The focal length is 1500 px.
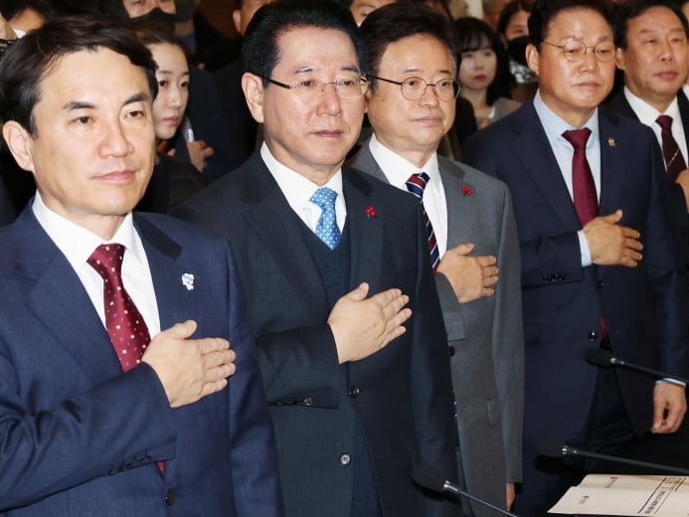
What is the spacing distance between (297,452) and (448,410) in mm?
376

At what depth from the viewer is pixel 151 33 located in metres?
3.88

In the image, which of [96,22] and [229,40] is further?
[229,40]

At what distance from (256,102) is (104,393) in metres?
0.90

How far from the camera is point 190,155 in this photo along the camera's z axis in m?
4.61

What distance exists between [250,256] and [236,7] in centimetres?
320

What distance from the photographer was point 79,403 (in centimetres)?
209

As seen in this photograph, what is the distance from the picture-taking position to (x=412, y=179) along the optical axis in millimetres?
3314

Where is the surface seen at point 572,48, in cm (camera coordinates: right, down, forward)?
(58, -54, 387)

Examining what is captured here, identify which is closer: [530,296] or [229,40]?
[530,296]

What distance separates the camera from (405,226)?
287cm

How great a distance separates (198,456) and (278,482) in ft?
0.62

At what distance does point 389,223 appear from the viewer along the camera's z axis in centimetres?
283

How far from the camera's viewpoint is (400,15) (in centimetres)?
327

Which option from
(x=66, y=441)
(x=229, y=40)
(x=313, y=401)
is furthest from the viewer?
(x=229, y=40)

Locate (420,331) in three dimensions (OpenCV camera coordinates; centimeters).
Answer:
(14, 14, 287)

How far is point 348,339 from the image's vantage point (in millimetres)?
2632

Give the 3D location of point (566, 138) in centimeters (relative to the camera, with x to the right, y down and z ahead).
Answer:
(57, -31, 389)

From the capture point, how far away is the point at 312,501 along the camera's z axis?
2663 mm

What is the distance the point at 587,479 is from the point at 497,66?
3452 millimetres

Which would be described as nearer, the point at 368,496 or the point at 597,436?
the point at 368,496

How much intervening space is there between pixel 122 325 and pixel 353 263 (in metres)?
0.66

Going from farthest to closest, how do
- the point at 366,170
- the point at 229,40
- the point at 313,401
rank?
1. the point at 229,40
2. the point at 366,170
3. the point at 313,401
